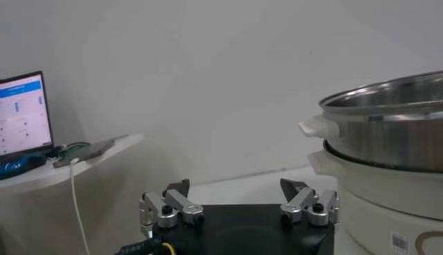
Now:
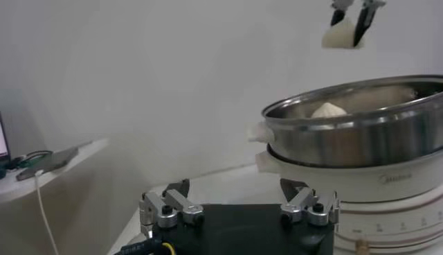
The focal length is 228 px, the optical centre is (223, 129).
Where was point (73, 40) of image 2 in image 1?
[115, 32]
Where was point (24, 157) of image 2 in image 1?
[64, 147]
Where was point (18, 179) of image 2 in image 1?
[54, 166]
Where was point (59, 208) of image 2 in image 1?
[95, 201]
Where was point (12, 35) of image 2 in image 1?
[61, 29]
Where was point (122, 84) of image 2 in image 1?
[159, 77]
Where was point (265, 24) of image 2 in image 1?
[316, 10]
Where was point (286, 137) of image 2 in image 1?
[356, 131]
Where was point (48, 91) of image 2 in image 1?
[90, 83]
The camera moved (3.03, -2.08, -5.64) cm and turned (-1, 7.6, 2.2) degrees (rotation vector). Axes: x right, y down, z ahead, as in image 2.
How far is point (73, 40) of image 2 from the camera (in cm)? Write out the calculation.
In image 1: (115, 32)
Lens distortion: small
Without the rotation = (115, 32) rotated by (1, -7.6, -2.2) degrees = (70, 25)
Shift in y = 25 - 40 = -15 px
Pixels from centre = 25 - 129 = -104 px
Depth = (focal length * move down - pixels from centre * move ahead) / shift = (228 * (-2.08) - (-104) * (-5.64)) / (-15) = (-474.24 - 586.56) / (-15) = -1060.8 / (-15) = 70.7 cm
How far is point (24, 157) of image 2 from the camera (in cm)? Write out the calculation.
In image 1: (64, 147)
Lens distortion: small
Without the rotation = (64, 147) rotated by (1, -7.6, -2.2) degrees = (15, 152)
Shift in x = 15 - 24 = -9 px, too small to triangulate
Estimated depth: about 60.0 cm
